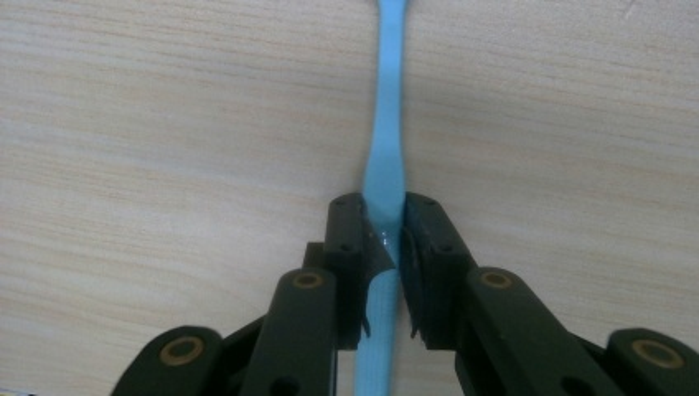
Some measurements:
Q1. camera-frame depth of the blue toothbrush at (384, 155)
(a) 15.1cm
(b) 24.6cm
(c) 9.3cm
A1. c

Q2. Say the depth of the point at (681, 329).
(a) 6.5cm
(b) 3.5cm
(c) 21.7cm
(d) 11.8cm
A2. d

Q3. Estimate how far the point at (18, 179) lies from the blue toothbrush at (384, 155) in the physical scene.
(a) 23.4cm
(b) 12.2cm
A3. b

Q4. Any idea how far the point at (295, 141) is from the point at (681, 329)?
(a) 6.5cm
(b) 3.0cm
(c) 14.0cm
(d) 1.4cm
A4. c

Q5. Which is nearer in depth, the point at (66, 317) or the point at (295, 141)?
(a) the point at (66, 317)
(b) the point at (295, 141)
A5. b

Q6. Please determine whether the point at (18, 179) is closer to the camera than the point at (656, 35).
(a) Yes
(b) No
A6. b

